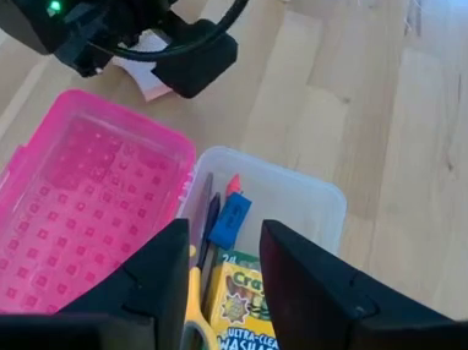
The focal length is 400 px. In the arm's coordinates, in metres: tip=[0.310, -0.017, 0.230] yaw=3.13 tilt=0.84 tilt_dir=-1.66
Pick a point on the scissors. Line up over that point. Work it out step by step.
Scissors: at (195, 326)
Where the gripper would land: (180, 331)
Gap right in the image ≈ 0.008 m
Gap up in the image ≈ 0.000 m
Image right, in the arm's axes = (cos(yaw), sin(yaw)) = (cos(3.13), sin(3.13)) = (-1.000, 0.012)
Image up, in the arm's axes = (-sin(yaw), cos(yaw)) = (-0.012, -1.000)
Move = gap right × image right + gap up × image up = 0.008 × (-1.000, 0.012) + 0.000 × (-0.012, -1.000) = (-0.008, 0.000) m
Target = tip + move = (0.310, -0.017) + (-0.008, 0.000) = (0.302, -0.017) m
Distance to move = √((-0.008)² + 0.000²) = 0.008 m
Lined up before the move (within 0.02 m)? 0.008 < 0.02, so yes
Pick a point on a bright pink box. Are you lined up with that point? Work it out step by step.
Bright pink box: at (83, 196)
Where the gripper would land: (180, 331)
Gap right in the image ≈ -0.087 m
Gap up in the image ≈ 0.110 m
Image right, in the arm's axes = (cos(yaw), sin(yaw)) = (cos(3.13), sin(3.13)) = (-1.000, 0.012)
Image up, in the arm's axes = (-sin(yaw), cos(yaw)) = (-0.012, -1.000)
Move = gap right × image right + gap up × image up = -0.087 × (-1.000, 0.012) + 0.110 × (-0.012, -1.000) = (0.086, -0.111) m
Target = tip + move = (0.310, -0.017) + (0.086, -0.111) = (0.396, -0.128) m
Distance to move = √(0.086² + (-0.111)²) = 0.140 m
Lined up (within 0.02 m)? 0.140 ≥ 0.02, so no
